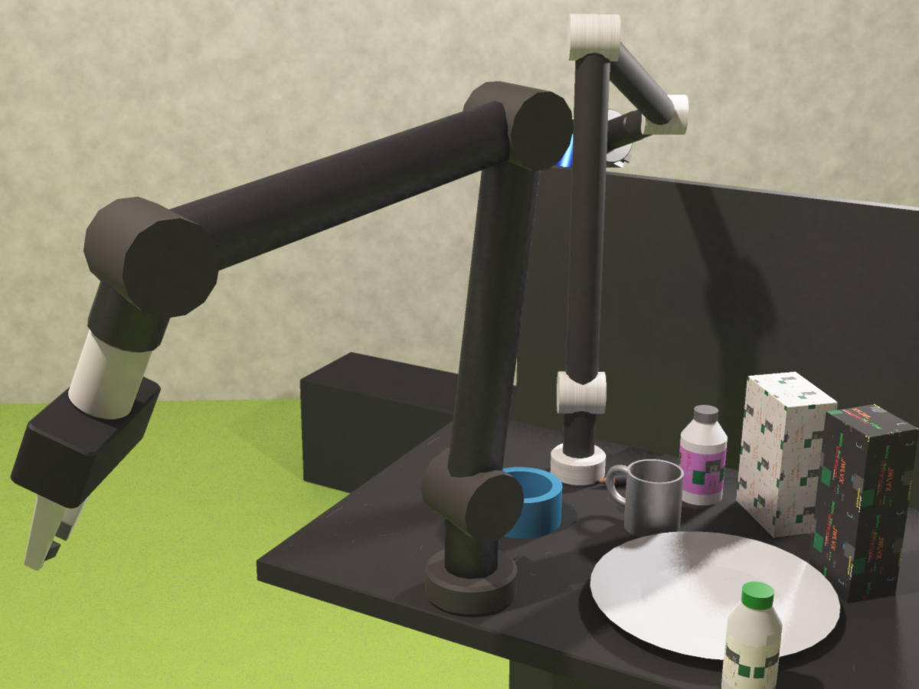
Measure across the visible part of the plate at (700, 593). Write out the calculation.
Actual size: about 26.6 cm
Opposite edges: (591, 576), (838, 615)
Size in pixels = sqrt((838 - 591)^2 + (615 - 576)^2) = 250 px
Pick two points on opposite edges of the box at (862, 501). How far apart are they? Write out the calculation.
Actual size: about 21.9 cm
Opposite edges: (851, 602), (874, 404)
Size in pixels = sqrt((874 - 851)^2 + (602 - 404)^2) = 199 px
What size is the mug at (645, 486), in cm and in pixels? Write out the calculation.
Actual size: about 9.4 cm
Opposite edges: (642, 460), (653, 534)
Size in pixels = sqrt((653 - 642)^2 + (534 - 460)^2) = 75 px
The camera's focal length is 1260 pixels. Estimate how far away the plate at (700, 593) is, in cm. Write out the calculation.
Distance = focal length * actual size / size in pixels = 1260 * 26.6 / 250 = 134.1 cm
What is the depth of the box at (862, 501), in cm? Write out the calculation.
Distance = focal length * actual size / size in pixels = 1260 * 21.9 / 199 = 138.7 cm
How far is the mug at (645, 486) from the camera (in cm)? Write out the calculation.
Distance = focal length * actual size / size in pixels = 1260 * 9.4 / 75 = 157.9 cm
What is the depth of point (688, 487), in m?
1.60
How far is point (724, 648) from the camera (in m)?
1.28
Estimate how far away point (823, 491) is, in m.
1.40
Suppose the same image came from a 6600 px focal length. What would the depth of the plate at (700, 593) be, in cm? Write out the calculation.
Distance = focal length * actual size / size in pixels = 6600 * 26.6 / 250 = 702.2 cm
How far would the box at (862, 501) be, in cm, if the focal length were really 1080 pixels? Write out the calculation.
Distance = focal length * actual size / size in pixels = 1080 * 21.9 / 199 = 118.9 cm
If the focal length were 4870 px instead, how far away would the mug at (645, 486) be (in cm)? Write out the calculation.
Distance = focal length * actual size / size in pixels = 4870 * 9.4 / 75 = 610.4 cm
